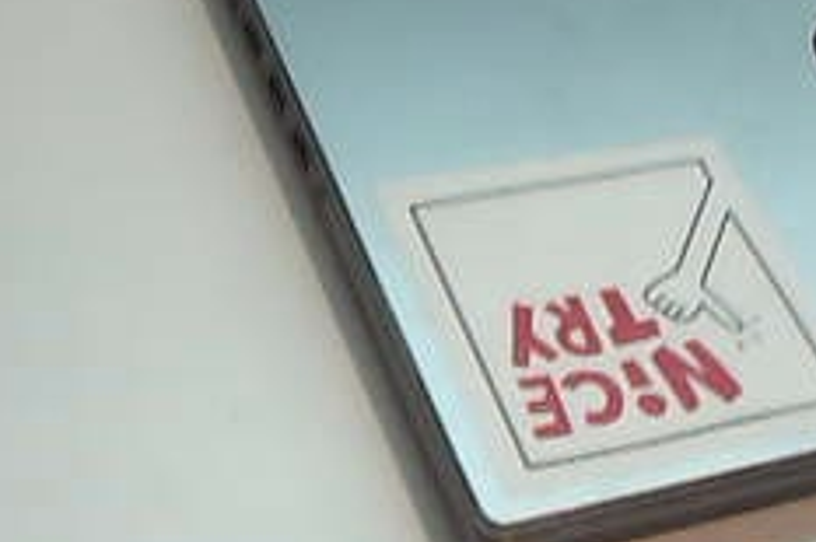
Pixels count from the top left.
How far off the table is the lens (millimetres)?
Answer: 277mm
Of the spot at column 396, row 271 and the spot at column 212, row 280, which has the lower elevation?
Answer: the spot at column 212, row 280
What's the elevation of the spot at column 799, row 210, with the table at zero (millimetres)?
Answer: 21mm
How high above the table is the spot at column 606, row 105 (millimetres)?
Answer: 21mm
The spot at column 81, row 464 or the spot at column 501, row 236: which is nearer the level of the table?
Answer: the spot at column 81, row 464
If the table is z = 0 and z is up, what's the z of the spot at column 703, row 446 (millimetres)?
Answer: 20mm
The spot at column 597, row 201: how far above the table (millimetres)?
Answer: 21mm
